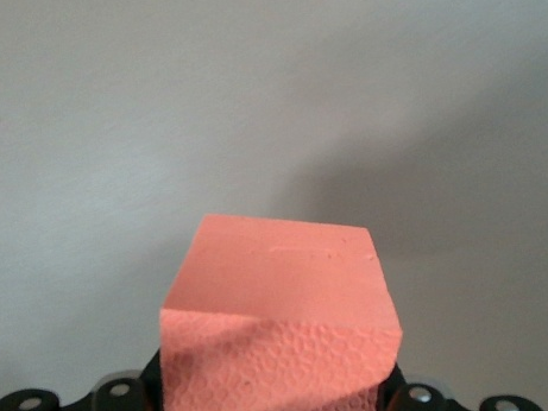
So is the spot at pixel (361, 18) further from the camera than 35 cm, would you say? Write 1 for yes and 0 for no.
0
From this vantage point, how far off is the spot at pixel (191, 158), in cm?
25.3 cm
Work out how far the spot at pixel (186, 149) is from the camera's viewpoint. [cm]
25.2 cm
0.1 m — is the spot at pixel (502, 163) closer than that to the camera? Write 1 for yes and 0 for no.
0
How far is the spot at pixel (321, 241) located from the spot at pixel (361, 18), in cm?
13.9 cm
